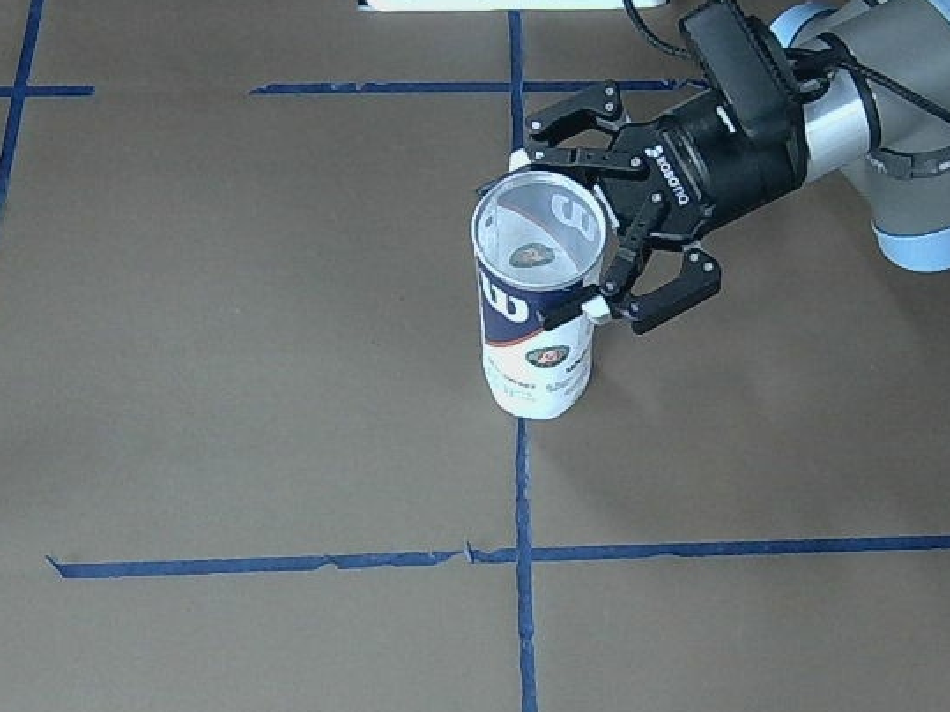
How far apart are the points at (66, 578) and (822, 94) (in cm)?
57.7
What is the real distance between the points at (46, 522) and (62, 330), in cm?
14.6
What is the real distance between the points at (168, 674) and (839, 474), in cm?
47.6
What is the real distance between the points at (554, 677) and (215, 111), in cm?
52.7
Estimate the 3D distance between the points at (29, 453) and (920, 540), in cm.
62.5
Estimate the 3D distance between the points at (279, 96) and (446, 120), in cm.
13.6
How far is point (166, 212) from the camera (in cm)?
93.0
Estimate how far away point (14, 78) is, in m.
0.974
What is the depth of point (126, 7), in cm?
101.2
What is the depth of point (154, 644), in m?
0.798
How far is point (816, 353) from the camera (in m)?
0.912
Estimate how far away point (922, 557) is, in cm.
84.9
